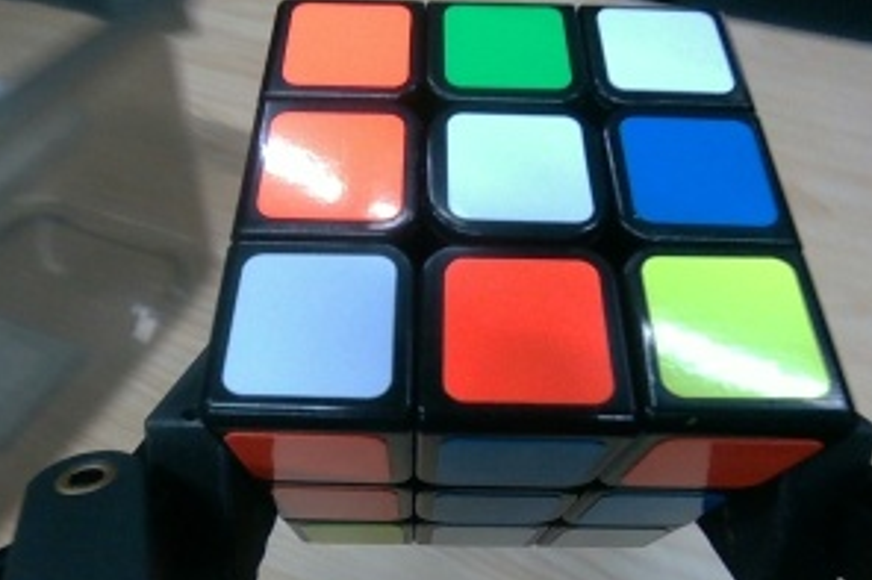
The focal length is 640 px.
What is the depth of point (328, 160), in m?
0.07
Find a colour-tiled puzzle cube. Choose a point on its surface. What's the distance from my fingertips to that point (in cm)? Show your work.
Where the fingertips would meet: pixel (462, 363), depth: about 11.2 cm
Colour-tiled puzzle cube: pixel (522, 363), depth: about 6.2 cm
Forward = object depth - fingertip depth = 6.2 - 11.2 = -5.0 cm
Right of the fingertips: about 0.2 cm
Down from the fingertips: about -0.3 cm
Distance = sqrt(forward^2 + right^2 + down^2) = sqrt((-5.0)^2 + 0.2^2 + (-0.3)^2) = 5.0 cm
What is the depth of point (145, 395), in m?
0.25
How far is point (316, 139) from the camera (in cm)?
7.5
